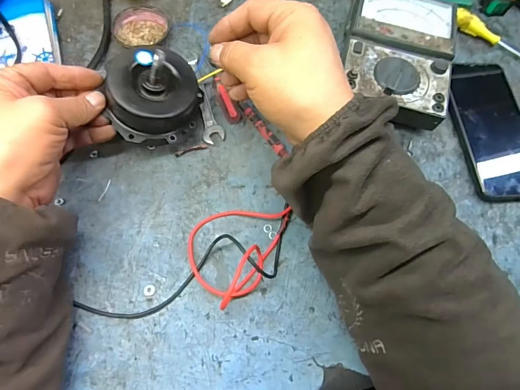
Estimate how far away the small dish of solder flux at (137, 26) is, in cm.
41.7
